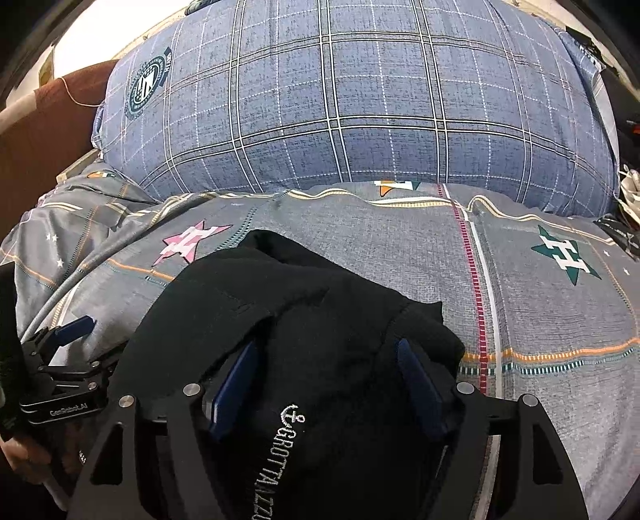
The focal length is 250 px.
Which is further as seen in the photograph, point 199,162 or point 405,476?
point 199,162

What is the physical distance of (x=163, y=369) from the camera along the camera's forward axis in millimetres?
101

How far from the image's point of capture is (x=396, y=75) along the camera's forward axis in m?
0.259

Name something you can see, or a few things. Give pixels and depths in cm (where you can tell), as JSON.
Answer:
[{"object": "small anchor", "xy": [291, 417], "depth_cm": 8.6}, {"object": "sheet", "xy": [540, 320]}, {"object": "plaid pillow", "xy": [360, 100], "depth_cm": 28.7}, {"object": "pants", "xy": [304, 320], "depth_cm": 11.6}]

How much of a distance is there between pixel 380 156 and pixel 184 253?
294 millimetres

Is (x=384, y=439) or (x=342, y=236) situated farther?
(x=342, y=236)

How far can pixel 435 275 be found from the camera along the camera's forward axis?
17.8 centimetres

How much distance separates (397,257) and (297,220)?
0.115m

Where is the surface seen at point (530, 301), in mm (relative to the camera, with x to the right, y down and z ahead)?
(162, 20, 145)

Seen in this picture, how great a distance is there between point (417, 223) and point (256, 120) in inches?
11.34

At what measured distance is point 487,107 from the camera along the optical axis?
0.804ft

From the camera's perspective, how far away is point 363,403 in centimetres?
9.4

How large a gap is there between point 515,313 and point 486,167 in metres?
0.271

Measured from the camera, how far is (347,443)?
8.2 cm

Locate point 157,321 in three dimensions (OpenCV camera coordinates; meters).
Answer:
(-0.099, 0.027, 0.119)

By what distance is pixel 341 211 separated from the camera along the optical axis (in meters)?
0.264

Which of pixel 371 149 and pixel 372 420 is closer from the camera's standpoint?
pixel 372 420

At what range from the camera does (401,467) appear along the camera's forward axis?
7.4cm
